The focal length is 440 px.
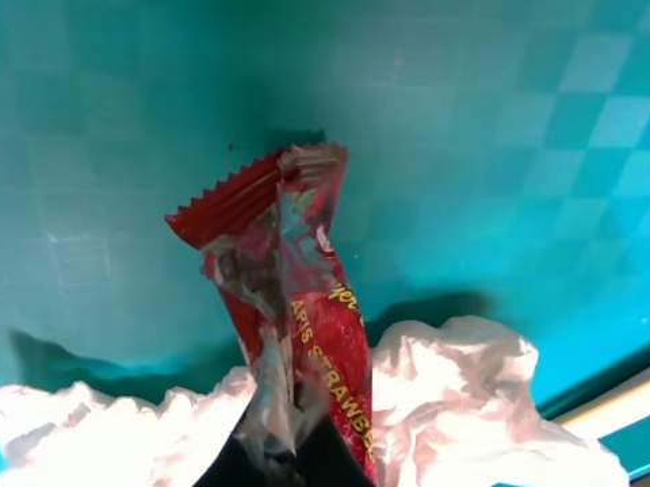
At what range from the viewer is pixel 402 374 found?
118 mm

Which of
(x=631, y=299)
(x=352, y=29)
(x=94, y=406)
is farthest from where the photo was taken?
(x=631, y=299)

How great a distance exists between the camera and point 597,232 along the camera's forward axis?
12.5cm

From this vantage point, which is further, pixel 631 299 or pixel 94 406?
pixel 631 299

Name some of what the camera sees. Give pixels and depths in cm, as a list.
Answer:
- wrapper [293,291]: 9.1 cm

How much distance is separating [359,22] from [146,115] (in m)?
0.047

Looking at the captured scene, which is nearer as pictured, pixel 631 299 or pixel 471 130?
pixel 471 130

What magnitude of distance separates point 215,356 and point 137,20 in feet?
0.290

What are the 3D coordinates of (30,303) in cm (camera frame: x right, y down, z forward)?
(-7.6, 1.6, 10.6)

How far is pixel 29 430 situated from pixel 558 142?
0.153 metres

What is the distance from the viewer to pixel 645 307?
0.472 ft

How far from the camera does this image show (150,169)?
94 millimetres

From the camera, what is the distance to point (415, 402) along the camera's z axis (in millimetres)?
121

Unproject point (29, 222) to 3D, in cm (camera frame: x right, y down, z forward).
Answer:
(-6.8, -0.5, 9.5)

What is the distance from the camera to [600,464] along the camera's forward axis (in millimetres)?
111

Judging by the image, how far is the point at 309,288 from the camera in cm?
9.2

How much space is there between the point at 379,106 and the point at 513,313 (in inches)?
3.08

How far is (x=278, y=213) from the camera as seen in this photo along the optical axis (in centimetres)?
9.7
